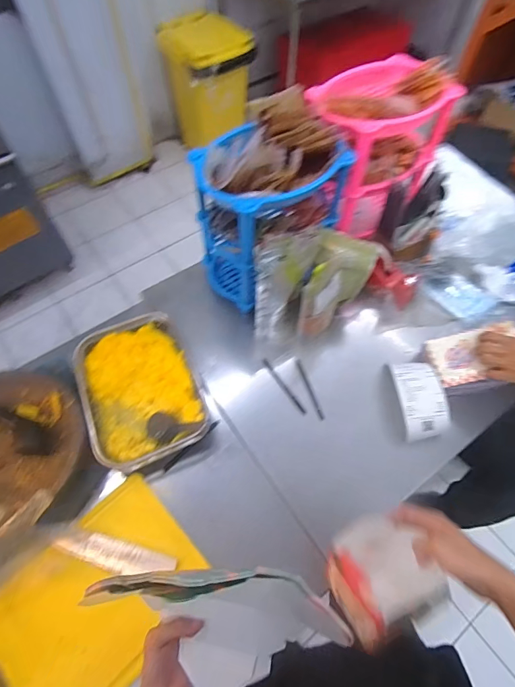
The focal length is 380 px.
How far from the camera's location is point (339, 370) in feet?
2.708

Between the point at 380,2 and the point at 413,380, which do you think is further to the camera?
the point at 380,2

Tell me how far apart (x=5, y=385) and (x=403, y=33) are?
2703 millimetres

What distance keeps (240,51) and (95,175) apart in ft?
3.260

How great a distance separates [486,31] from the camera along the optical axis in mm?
1871

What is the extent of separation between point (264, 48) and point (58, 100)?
1.073 m

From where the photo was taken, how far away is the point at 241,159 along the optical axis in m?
0.639

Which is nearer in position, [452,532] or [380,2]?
[452,532]

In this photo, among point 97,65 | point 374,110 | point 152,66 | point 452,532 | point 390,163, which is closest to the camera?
point 452,532

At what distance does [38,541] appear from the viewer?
60.1 centimetres

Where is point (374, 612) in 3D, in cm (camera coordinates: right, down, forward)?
(13.0, 30.0, 42.7)

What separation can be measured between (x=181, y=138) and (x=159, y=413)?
221.8cm

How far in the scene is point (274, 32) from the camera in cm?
196.3

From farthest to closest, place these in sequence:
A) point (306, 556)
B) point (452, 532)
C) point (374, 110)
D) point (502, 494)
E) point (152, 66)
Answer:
point (152, 66) > point (502, 494) > point (374, 110) > point (306, 556) > point (452, 532)

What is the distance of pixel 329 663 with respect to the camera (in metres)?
0.467

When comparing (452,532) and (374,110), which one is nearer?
(452,532)

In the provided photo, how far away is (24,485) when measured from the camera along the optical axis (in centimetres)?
64.1

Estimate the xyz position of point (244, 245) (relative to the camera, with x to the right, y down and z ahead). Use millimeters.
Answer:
(-24, -177, 691)

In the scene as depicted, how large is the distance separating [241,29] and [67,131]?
1013mm

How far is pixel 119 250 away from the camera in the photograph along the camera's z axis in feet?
6.783

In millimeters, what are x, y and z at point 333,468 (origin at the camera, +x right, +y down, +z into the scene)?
(143, 236, 723)

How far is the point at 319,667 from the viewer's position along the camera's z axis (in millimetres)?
463

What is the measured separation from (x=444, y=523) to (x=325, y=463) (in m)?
0.265
